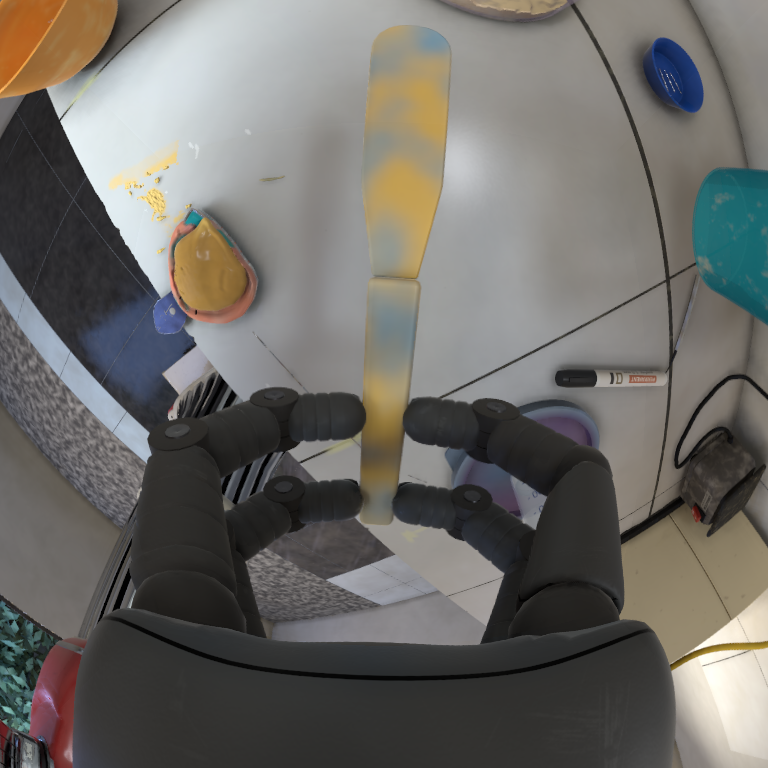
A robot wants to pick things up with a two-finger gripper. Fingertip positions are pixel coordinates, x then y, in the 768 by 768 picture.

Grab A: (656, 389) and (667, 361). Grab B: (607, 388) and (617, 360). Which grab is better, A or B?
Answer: B

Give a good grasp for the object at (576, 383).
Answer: [[610, 390], [621, 358]]

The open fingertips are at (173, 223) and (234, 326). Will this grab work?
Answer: Yes

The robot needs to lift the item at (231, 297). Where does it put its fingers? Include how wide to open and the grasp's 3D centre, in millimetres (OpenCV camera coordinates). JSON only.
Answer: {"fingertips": [[171, 305], [249, 235]], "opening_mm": 83, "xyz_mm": [-124, -79, 202]}

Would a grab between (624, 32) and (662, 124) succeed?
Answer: No

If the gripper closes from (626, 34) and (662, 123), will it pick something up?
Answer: No

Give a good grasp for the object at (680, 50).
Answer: [[641, 33], [682, 122]]

